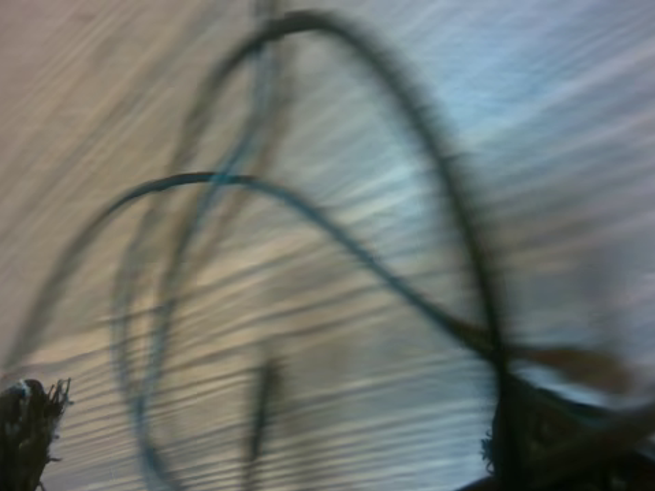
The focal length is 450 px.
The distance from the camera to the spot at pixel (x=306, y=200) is 182 mm.
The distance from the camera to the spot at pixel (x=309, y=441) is 193 mm.
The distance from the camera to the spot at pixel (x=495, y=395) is 168 mm.
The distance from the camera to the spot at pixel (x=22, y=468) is 77 mm.
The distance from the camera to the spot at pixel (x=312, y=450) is 193 mm.
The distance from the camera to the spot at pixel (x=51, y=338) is 237 mm.
